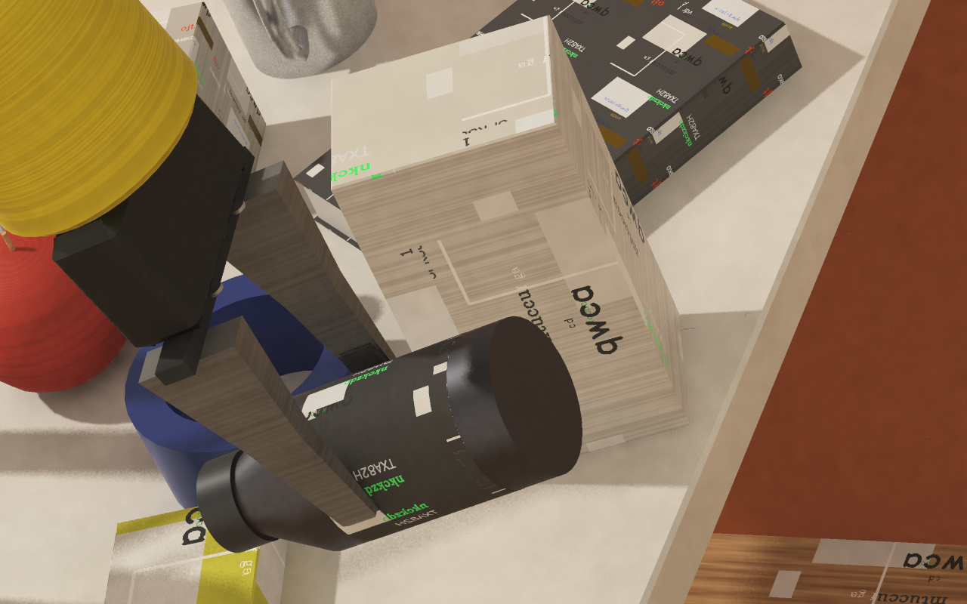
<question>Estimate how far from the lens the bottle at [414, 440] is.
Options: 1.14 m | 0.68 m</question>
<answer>1.14 m</answer>
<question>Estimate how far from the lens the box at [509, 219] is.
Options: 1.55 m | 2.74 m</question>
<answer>1.55 m</answer>
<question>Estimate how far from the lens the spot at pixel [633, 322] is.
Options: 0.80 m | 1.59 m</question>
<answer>1.59 m</answer>
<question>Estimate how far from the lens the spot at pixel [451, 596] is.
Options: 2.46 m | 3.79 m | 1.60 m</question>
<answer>1.60 m</answer>
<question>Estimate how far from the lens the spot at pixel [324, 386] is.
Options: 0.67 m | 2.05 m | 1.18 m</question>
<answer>1.18 m</answer>
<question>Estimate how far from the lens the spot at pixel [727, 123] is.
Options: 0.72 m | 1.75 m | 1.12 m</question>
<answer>1.75 m</answer>
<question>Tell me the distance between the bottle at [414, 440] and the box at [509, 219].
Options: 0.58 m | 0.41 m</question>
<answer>0.41 m</answer>
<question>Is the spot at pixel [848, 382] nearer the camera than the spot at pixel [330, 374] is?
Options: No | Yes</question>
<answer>No</answer>
